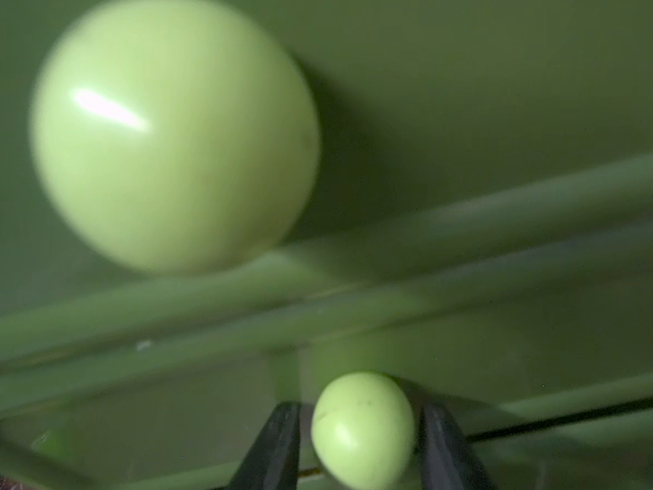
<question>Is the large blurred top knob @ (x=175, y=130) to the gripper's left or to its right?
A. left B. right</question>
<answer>A</answer>
